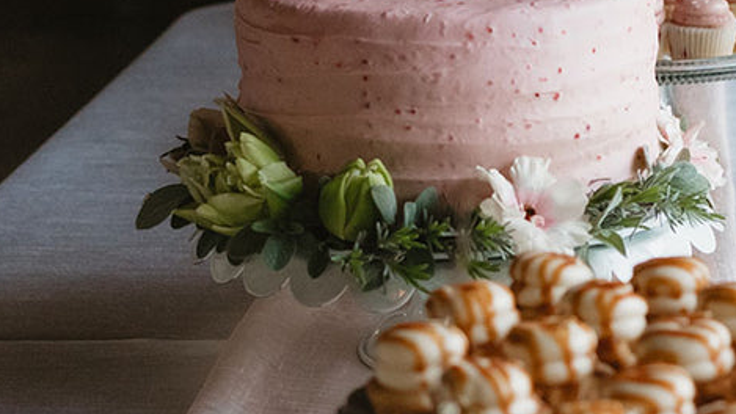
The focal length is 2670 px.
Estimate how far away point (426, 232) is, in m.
1.391
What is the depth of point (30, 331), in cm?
160.1
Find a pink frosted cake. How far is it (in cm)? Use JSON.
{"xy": [454, 61], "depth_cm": 140.5}
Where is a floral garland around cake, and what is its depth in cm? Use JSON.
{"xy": [415, 228], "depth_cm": 138.1}
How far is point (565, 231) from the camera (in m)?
1.377
